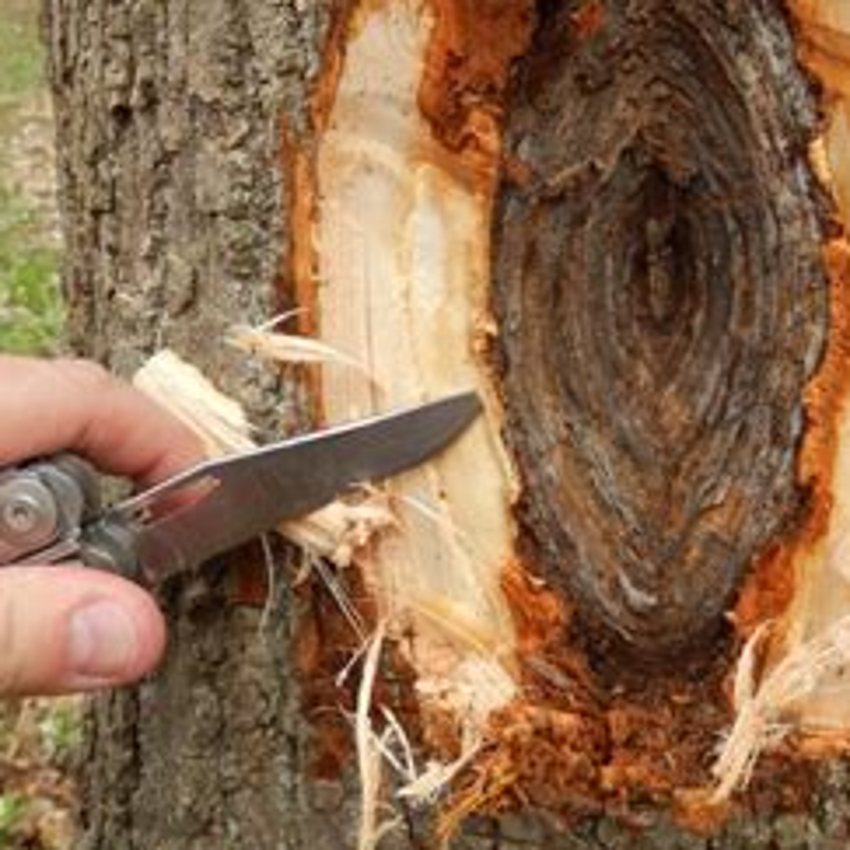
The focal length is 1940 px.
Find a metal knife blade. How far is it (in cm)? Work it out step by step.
Pixel: (281, 484)
Edge pixels: (134, 540), (480, 407)
Size in pixels = sqrt((480 - 134)^2 + (540 - 407)^2) = 371 px
Physical size ≈ 7.2 cm
Distance from the camera = focal length * physical size / size in pixels = 1940 * 7.2 / 371 = 37.6 cm
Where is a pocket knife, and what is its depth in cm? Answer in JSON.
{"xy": [159, 512], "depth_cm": 38.8}
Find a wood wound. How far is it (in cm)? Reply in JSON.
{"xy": [655, 260], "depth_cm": 38.9}
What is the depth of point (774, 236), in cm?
37.0
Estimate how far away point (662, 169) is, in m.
0.38
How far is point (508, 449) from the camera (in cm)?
38.5
